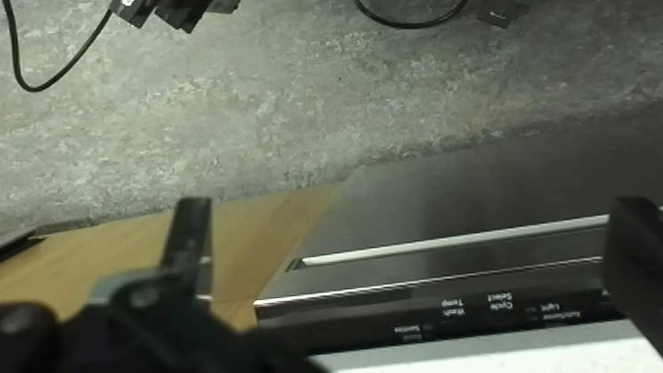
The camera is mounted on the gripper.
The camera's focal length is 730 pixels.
Q: Report the depth value at the dishwasher panel at (470, 305). Round it.
A: 0.5 m.
Q: Ranking the point at (8, 95) and the point at (571, 134) by distance from the camera, which comes out farther?
A: The point at (8, 95).
Q: Depth of the point at (358, 28) from the viewer? Round it.
A: 1.3 m.
Q: I'm trying to figure out how much farther back the point at (502, 44) is than the point at (294, 358). Any idea? Round it.
A: 1.2 m.
Q: Find the distance between the point at (519, 203) and the point at (502, 44). Round it.
A: 0.6 m.
Q: Is the point at (296, 119) at a shallower depth than the point at (519, 203)? (yes/no)
A: No.
Q: Work out how far the point at (296, 119) is from the dishwasher panel at (470, 305). Round it.
A: 0.9 m.
